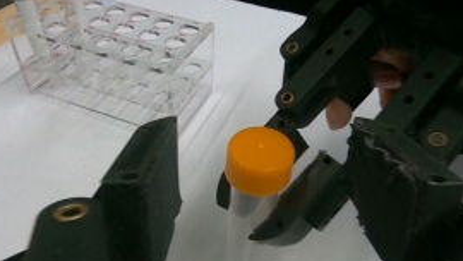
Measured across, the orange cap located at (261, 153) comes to 2.0 cm.
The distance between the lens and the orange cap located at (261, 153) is 11.4 cm.
